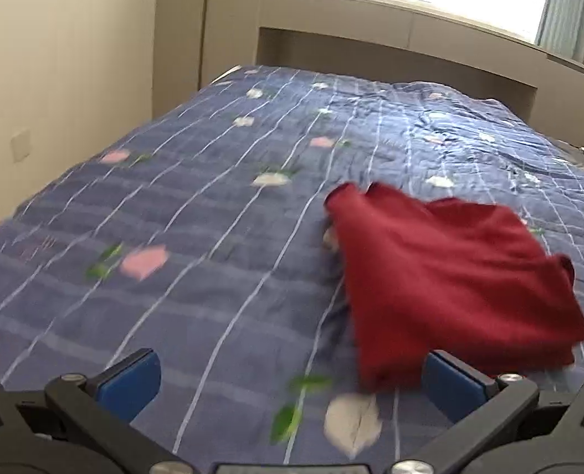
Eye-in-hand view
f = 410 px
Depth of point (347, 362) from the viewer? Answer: Approx. 30.6 centimeters.
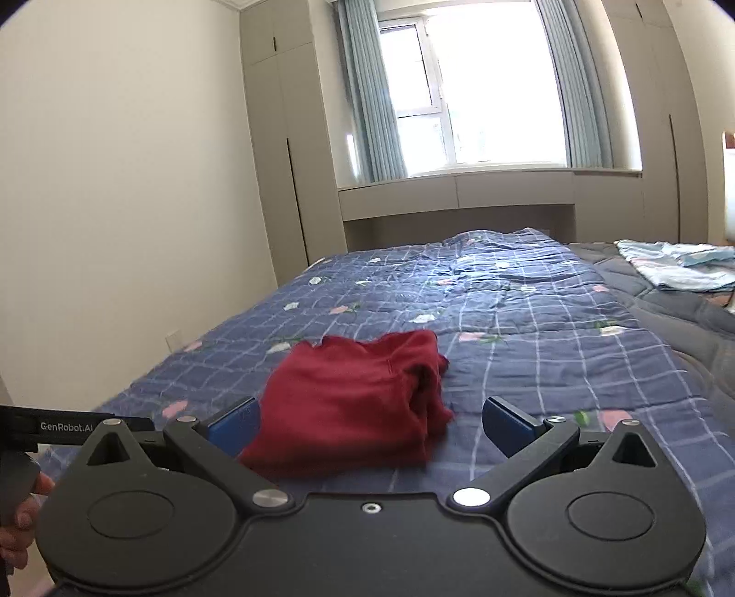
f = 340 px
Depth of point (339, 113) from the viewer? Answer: Approx. 200.8 centimeters.
